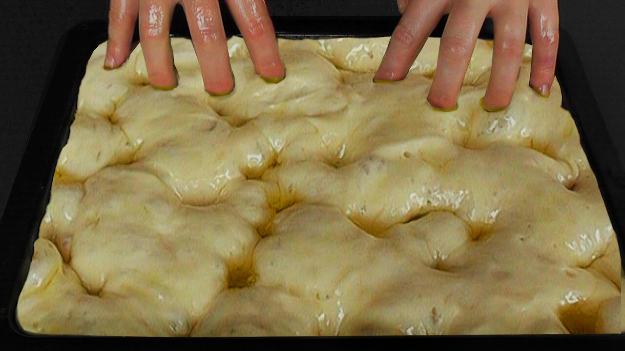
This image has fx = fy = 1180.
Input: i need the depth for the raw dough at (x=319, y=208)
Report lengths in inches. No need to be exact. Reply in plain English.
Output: The raw dough at (x=319, y=208) has a depth from the camera of 31 inches.
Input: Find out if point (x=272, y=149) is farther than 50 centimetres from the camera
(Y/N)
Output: Y
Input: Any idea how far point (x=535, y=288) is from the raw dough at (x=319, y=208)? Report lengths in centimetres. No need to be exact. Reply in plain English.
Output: Straight-line distance, point (x=535, y=288) to the raw dough at (x=319, y=208): 15 centimetres.
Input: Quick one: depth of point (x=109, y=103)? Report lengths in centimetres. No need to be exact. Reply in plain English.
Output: Point (x=109, y=103) lies at roughly 87 centimetres from the camera.
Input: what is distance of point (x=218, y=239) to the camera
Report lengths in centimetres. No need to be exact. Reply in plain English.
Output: Relative to the camera, point (x=218, y=239) sits at a depth of 77 centimetres.
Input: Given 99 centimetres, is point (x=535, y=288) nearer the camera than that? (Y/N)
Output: Y
